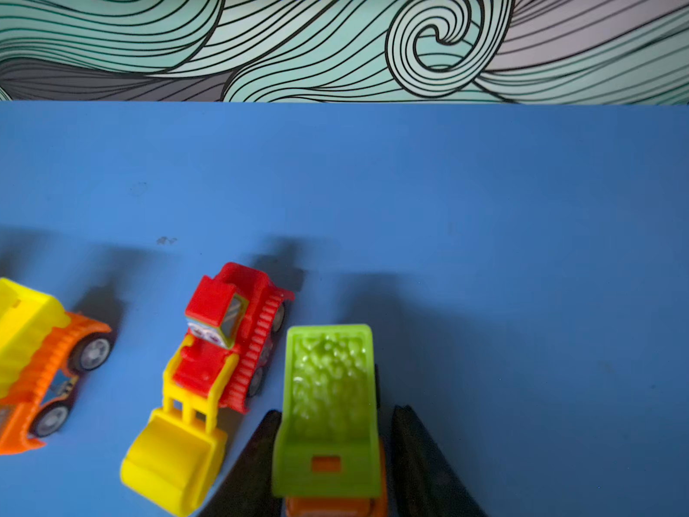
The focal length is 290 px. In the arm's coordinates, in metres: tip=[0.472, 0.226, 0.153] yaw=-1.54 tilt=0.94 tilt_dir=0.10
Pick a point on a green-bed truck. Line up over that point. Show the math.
Green-bed truck: pixel (329, 396)
Spot straight below the gripper: (334, 422)
Gap right in the image ~ 0.000 m
Gap up in the image ~ 0.006 m
Image right, in the arm's axes = (cos(yaw), sin(yaw)) = (cos(-1.54), sin(-1.54)) = (0.031, -1.000)
Image up, in the arm's axes = (-sin(yaw), cos(yaw)) = (1.000, 0.031)
Move = gap right * image right + gap up * image up = 0.000 * (0.031, -1.000) + 0.006 * (1.000, 0.031) = (0.006, 0.000) m
New position = tip + move = (0.472, 0.226) + (0.006, 0.000) = (0.478, 0.226) m
Length of the move = sqrt(0.006**2 + 0.000**2) = 0.006 m
Lined up before the move (within 0.02 m)? 0.006 < 0.02, so yes
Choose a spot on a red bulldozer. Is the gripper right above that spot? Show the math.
Red bulldozer: pixel (225, 332)
Spot straight below the gripper: (334, 422)
Gap right in the image ~ -0.034 m
Gap up in the image ~ 0.023 m
Image right, in the arm's axes = (cos(yaw), sin(yaw)) = (cos(-1.54), sin(-1.54)) = (0.031, -1.000)
Image up, in the arm's axes = (-sin(yaw), cos(yaw)) = (1.000, 0.031)
Move = gap right * image right + gap up * image up = -0.034 * (0.031, -1.000) + 0.023 * (1.000, 0.031) = (0.022, 0.035) m
New position = tip + move = (0.472, 0.226) + (0.022, 0.035) = (0.494, 0.261) m
Length of the move = sqrt(0.022**2 + 0.035**2) = 0.041 m
Lined up (within 0.02 m)? 0.041 >= 0.02, so no
